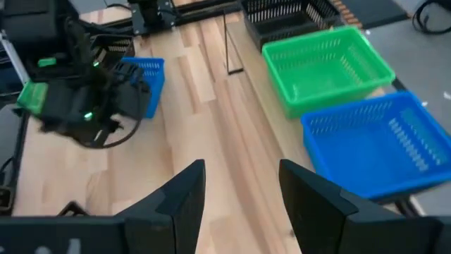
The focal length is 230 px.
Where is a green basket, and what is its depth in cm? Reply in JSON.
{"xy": [328, 69], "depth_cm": 39.3}
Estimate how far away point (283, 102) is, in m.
0.33
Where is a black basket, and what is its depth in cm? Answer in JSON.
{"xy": [279, 20], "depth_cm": 48.0}
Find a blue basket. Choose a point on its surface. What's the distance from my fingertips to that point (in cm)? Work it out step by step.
Where the fingertips would meet: pixel (246, 167), depth ≈ 10.9 cm
Blue basket: pixel (378, 144), depth ≈ 31.0 cm
Ahead = object depth - fingertip depth = 31.0 - 10.9 = 20.1 cm
Right of the fingertips ≈ 20.0 cm
Down from the fingertips ≈ 0.2 cm
Distance = sqrt(ahead^2 + right^2 + down^2) = sqrt(20.1^2 + 20.0^2 + 0.2^2) = 28.4 cm
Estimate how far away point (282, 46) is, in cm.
35.0
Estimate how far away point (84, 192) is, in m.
0.47
